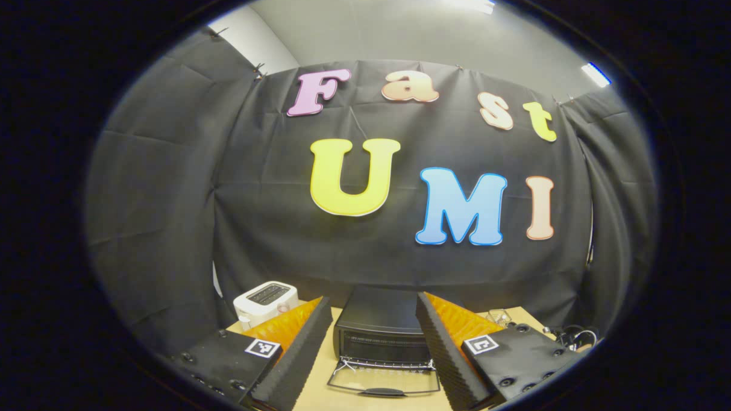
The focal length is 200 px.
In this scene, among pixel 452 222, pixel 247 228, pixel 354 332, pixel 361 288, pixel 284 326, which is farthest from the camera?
pixel 247 228

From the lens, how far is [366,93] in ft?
2.418

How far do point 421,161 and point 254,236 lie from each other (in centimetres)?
79.3

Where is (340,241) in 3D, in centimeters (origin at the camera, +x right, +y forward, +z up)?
(-9.3, 70.7, -15.5)

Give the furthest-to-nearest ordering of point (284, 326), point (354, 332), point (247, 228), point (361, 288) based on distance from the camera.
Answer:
point (247, 228) → point (361, 288) → point (354, 332) → point (284, 326)

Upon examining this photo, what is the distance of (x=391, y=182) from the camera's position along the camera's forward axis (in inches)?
27.39

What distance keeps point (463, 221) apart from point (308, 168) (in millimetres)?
645

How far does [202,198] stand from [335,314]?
2.749 feet

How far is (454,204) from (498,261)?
0.342 metres

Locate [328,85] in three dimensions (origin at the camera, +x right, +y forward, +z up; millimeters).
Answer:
(-182, 771, 674)

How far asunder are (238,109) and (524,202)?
1.543 meters

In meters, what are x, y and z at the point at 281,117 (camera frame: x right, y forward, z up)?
(-0.409, 0.786, 0.488)

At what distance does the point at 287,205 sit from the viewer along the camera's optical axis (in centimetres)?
73.7

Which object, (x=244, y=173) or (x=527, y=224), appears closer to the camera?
(x=527, y=224)

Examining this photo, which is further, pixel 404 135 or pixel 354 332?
pixel 404 135

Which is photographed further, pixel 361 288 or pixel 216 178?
pixel 216 178

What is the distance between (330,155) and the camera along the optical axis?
2.400ft

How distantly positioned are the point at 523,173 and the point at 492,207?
0.250m

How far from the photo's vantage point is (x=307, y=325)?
96 millimetres

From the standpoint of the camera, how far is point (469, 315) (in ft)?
0.305

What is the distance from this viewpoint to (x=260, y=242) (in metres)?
0.753

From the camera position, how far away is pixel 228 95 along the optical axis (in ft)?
2.329

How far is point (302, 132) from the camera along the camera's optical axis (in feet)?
2.507
